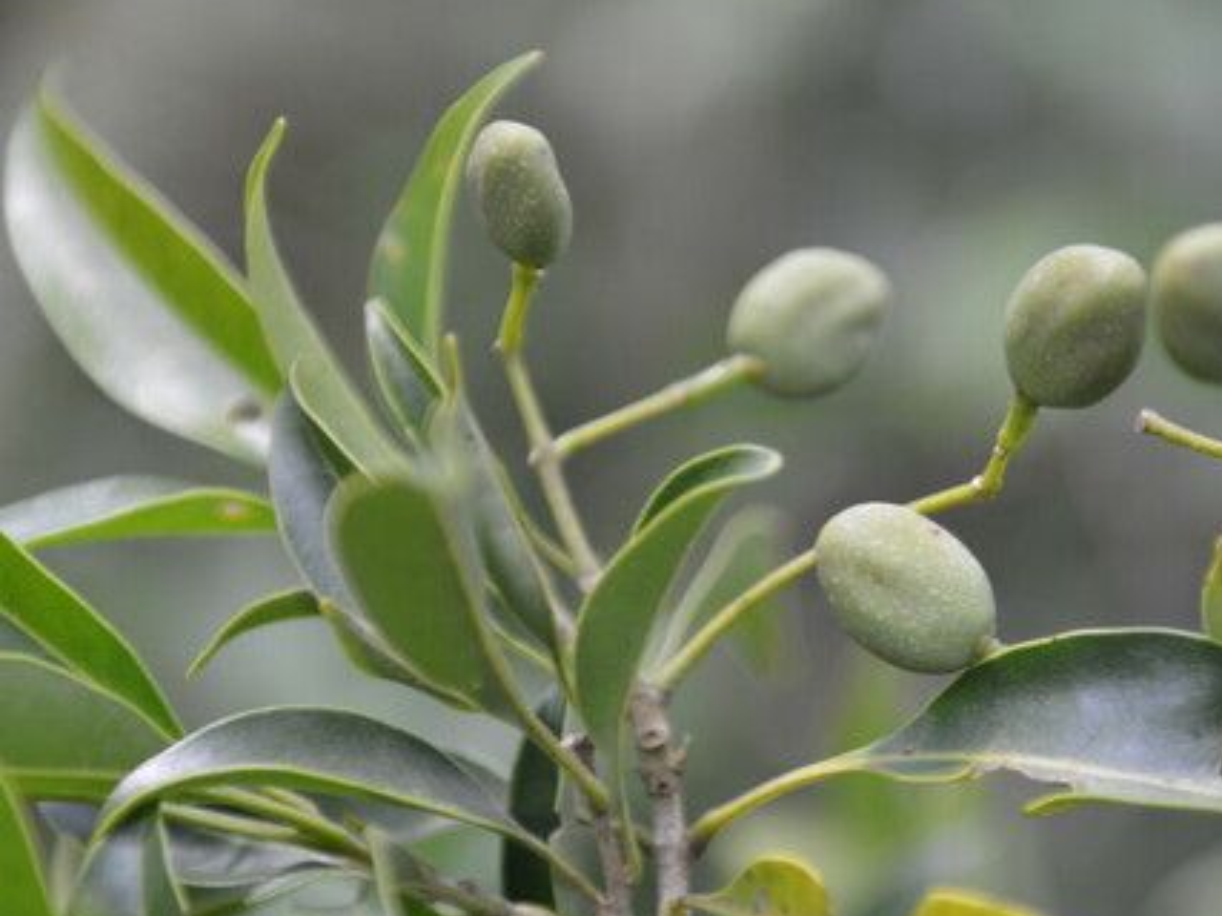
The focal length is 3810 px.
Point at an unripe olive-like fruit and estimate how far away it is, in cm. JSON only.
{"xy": [905, 588], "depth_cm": 28.4}
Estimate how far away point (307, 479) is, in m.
0.293
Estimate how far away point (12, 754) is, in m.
0.288
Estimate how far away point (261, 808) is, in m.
0.293
